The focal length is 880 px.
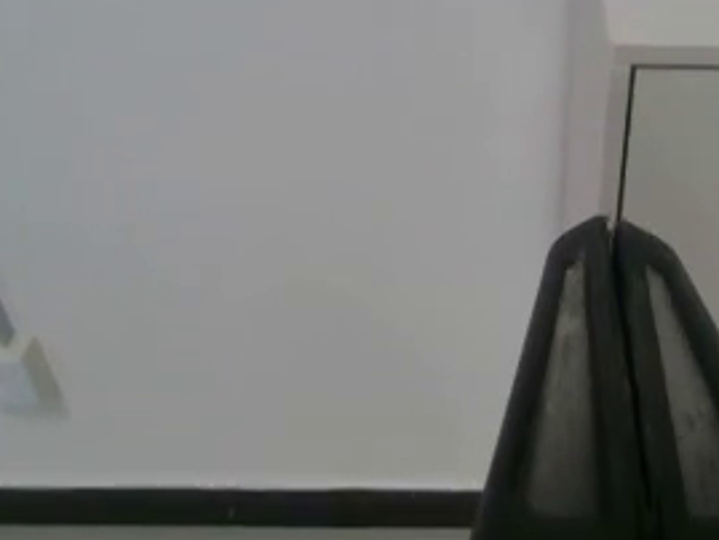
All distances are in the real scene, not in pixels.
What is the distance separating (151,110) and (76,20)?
9.0 cm

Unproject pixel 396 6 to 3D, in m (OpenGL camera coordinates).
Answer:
(0.032, 0.212, -0.711)

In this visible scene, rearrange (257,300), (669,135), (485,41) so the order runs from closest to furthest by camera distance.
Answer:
(669,135) < (485,41) < (257,300)

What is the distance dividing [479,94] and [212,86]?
0.226 metres

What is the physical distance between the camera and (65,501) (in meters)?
1.120

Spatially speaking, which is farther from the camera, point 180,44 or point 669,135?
point 180,44

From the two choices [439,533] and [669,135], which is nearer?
[669,135]

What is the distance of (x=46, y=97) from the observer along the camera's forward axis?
2.642 ft

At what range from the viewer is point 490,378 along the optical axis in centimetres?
92.5

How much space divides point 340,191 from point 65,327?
13.37 inches

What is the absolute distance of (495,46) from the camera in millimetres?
716

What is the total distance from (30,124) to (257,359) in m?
0.314

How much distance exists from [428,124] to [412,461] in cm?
44.3

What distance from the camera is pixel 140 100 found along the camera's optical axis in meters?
0.794

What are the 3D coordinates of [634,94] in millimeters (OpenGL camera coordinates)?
(132, 85, -403)

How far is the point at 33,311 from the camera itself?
95.3 cm

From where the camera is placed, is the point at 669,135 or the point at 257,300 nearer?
the point at 669,135

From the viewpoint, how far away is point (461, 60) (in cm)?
72.7

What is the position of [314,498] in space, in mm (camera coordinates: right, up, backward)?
(-51, -277, -1070)

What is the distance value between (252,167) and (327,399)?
11.61 inches

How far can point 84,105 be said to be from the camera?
2.636 ft

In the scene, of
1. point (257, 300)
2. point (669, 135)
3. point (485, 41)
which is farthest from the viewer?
point (257, 300)

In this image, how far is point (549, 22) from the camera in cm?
69.6
